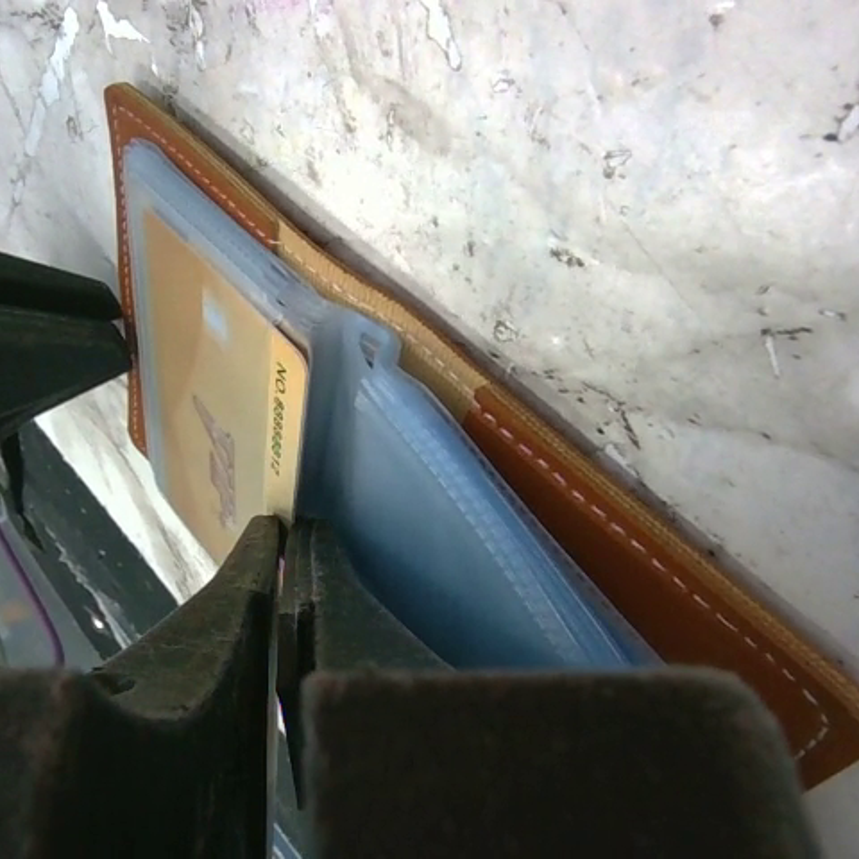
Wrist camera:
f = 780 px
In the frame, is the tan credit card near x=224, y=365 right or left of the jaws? left
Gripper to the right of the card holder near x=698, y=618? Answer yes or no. No.
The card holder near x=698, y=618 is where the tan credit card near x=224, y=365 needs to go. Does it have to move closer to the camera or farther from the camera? closer
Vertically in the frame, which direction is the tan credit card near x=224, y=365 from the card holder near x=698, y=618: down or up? up
